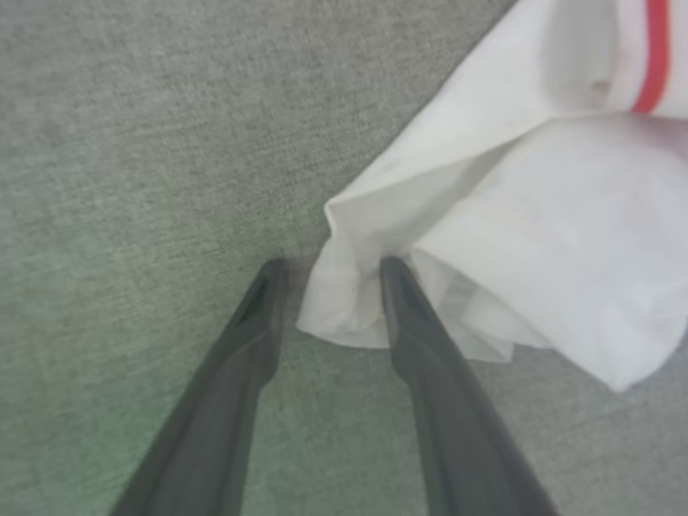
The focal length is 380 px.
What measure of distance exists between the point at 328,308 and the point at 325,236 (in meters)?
0.018

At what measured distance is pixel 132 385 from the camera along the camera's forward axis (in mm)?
94

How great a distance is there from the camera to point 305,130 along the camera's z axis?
0.284ft

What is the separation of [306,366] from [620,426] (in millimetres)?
101

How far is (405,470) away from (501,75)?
109 mm

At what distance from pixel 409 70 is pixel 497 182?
0.035 m

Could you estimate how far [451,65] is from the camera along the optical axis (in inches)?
3.44

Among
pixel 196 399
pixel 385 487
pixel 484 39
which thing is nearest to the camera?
pixel 196 399

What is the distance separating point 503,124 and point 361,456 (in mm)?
96

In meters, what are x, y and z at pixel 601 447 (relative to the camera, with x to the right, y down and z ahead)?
(0.081, 0.060, 0.115)

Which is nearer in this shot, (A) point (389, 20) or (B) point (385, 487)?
(A) point (389, 20)

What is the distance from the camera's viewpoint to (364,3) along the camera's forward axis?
8.4 centimetres

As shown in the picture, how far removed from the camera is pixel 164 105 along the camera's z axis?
0.272 feet

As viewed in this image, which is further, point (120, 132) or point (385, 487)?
point (385, 487)

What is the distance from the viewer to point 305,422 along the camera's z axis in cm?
10.0

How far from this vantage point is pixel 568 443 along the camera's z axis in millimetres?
112

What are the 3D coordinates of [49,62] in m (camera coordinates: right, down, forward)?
(-0.066, -0.044, 0.080)

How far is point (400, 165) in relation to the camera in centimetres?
8.9

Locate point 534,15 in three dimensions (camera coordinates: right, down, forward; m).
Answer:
(0.046, -0.059, 0.086)

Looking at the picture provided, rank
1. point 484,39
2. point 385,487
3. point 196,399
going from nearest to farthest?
1. point 196,399
2. point 484,39
3. point 385,487

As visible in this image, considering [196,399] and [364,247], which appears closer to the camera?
[196,399]

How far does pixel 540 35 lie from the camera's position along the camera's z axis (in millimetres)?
86

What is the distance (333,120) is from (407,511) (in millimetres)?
112
